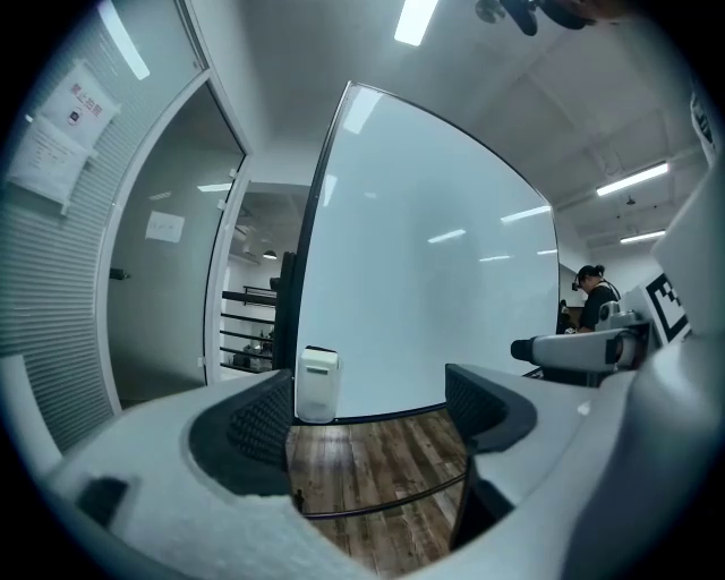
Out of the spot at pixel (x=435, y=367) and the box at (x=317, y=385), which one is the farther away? The spot at pixel (x=435, y=367).
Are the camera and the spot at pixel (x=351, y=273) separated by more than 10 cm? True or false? True.
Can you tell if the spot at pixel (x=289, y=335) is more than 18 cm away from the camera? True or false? True.
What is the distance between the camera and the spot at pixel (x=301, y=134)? 148.2 cm.
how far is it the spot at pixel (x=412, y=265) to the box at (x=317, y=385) 28.3 cm.
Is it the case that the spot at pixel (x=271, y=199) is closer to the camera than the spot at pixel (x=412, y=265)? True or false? False.
